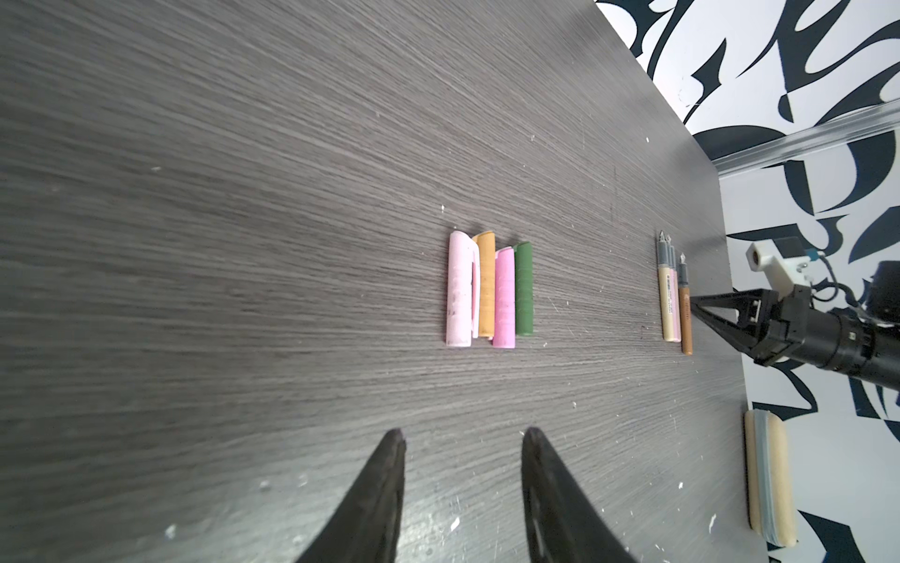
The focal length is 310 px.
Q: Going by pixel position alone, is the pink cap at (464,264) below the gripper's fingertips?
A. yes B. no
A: B.
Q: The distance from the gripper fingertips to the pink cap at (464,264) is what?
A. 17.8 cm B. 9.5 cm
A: B.
